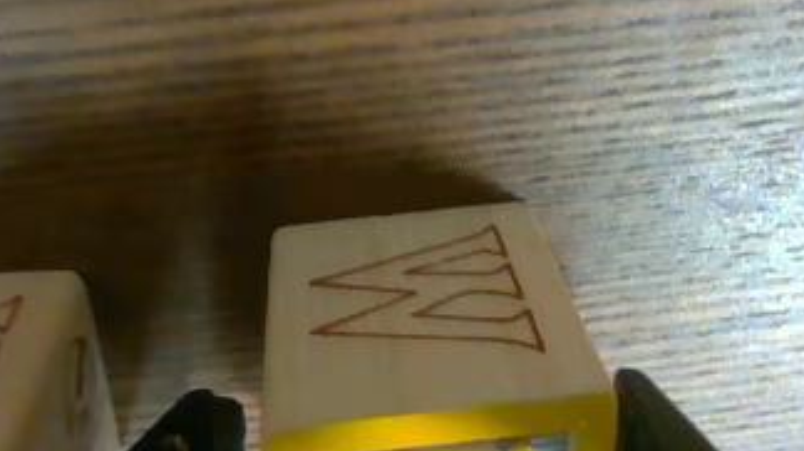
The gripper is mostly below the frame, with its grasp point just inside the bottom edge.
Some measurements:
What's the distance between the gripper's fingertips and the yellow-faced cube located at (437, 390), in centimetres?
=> approximately 3.1 centimetres
